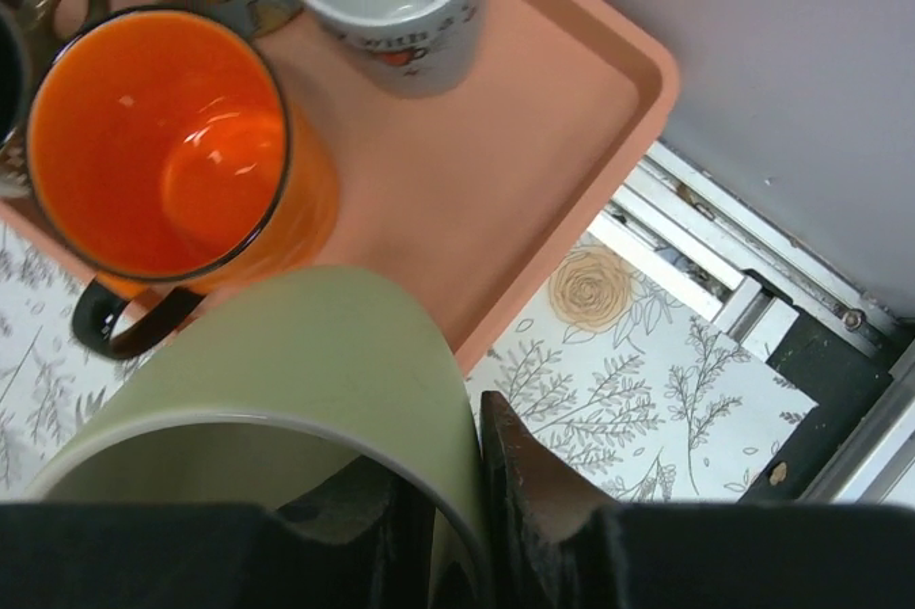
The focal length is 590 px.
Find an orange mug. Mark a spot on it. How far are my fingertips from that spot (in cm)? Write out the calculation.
Where the fingertips would meet: pixel (458, 404), depth ≈ 14.9 cm
Orange mug: pixel (182, 170), depth ≈ 26.7 cm
Ahead = object depth - fingertip depth = 26.7 - 14.9 = 11.8 cm
Right of the fingertips ≈ -12.7 cm
Down from the fingertips ≈ -9.2 cm
Total distance = sqrt(ahead^2 + right^2 + down^2) = sqrt(11.8^2 + (-12.7)^2 + (-9.2)^2) = 19.6 cm
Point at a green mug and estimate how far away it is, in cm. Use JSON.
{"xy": [310, 379], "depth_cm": 9.5}
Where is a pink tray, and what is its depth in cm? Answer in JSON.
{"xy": [486, 168], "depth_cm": 26.8}
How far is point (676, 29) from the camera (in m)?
0.241
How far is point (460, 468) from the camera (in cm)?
10.1
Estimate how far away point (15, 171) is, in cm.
19.8
